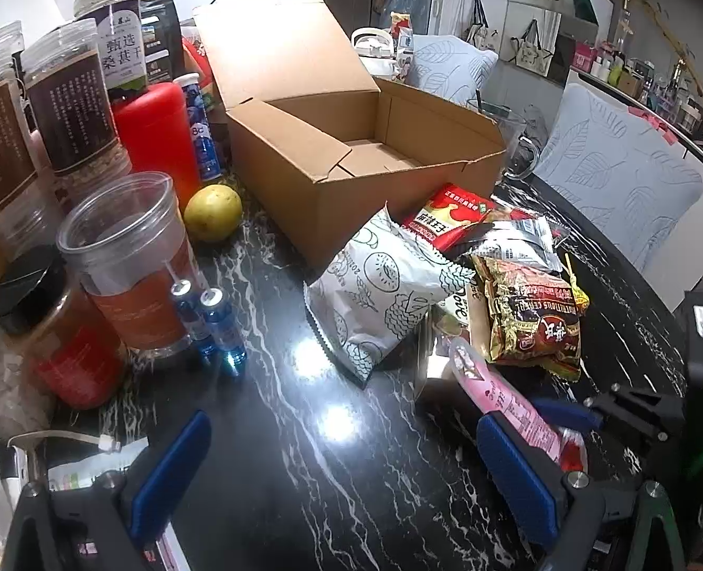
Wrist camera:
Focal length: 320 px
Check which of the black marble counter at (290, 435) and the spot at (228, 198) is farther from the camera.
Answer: The spot at (228, 198) is farther.
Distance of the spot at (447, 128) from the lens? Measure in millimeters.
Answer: Close to 360 mm.
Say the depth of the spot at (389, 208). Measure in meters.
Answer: It's about 0.255 m away.
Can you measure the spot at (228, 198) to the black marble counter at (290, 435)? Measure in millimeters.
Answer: My estimate is 208 mm.
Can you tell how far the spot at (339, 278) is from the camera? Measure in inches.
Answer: The camera is 8.0 in from the spot at (339, 278).
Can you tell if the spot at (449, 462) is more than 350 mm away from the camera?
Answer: No.
